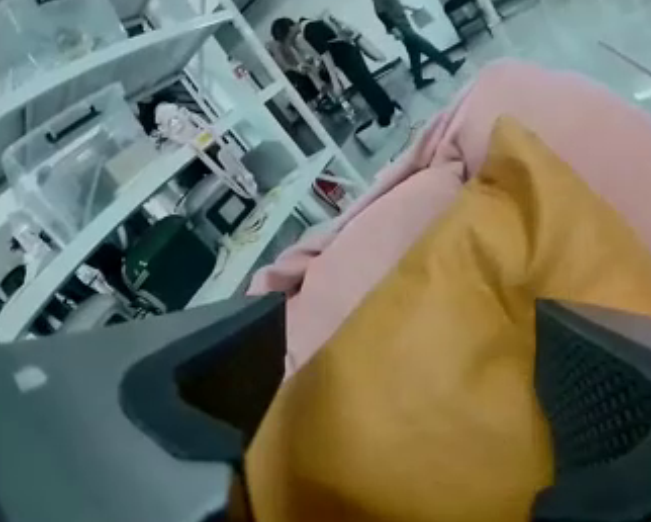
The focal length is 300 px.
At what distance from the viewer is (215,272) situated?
123.5 cm

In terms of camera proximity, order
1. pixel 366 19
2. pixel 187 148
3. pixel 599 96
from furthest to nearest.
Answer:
pixel 366 19 → pixel 187 148 → pixel 599 96

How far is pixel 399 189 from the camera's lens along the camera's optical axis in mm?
239

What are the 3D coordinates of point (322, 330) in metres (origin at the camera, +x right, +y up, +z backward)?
(-0.003, -0.048, -0.224)

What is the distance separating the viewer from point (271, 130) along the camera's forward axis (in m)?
1.790

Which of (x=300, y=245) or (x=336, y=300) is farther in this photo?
(x=300, y=245)

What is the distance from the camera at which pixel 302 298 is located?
248 millimetres

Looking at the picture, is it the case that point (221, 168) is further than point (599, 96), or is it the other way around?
point (221, 168)

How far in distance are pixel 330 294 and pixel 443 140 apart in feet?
0.516

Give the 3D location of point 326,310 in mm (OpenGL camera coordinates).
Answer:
(0, -35, -228)

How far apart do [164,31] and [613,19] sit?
328.5 cm

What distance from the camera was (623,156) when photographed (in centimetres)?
14.7

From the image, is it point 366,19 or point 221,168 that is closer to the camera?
point 221,168

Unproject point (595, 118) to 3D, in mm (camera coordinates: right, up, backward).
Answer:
(205, 95, -157)

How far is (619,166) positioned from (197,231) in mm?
1319

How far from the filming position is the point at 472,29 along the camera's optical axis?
315.7cm

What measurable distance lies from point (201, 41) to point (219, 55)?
206mm

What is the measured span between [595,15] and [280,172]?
3.217m

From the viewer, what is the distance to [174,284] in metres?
1.127

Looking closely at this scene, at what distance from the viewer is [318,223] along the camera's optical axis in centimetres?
212.1

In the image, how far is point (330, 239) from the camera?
25.9 centimetres

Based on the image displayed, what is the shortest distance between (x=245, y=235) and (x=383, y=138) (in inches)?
79.86

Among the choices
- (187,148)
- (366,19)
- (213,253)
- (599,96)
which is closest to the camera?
(599,96)
